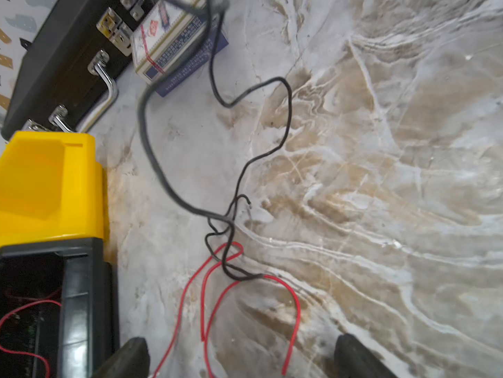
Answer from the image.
[request] Which vertical rule-of-thirds line is the yellow bin near (36, 200) nearer to: left or right?
[reply] left
[request] Splitting the image down the middle, would the right piece hold more or less of the yellow bin near (36, 200) than the left piece?
[reply] less
